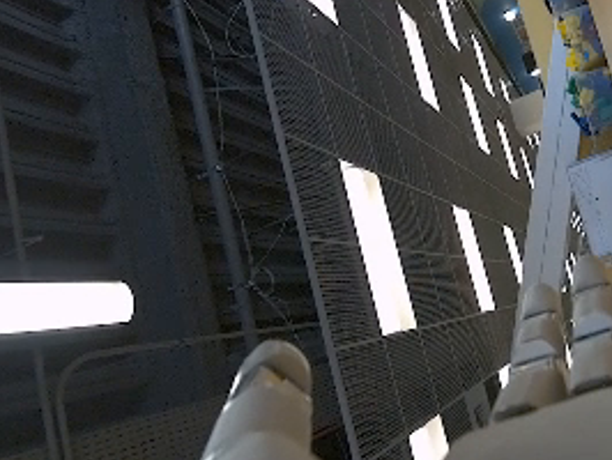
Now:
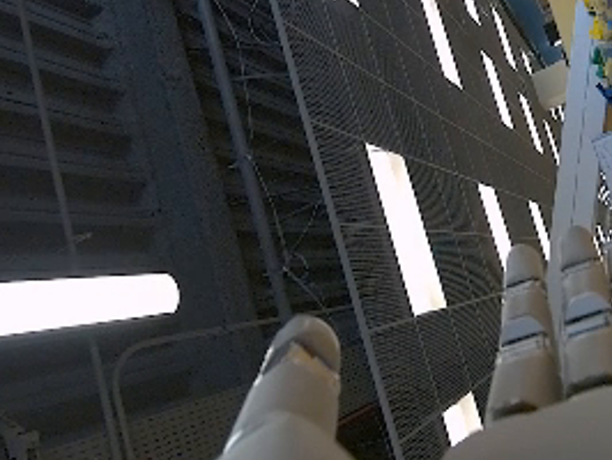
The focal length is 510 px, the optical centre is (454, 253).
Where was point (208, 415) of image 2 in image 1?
[160, 432]
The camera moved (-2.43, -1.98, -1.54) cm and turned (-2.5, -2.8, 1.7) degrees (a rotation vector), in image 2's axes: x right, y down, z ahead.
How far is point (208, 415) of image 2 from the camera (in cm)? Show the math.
In image 1: (160, 432)
Lens distortion: small, but non-square pixels can throw off triangulation
Depth: about 207.9 cm
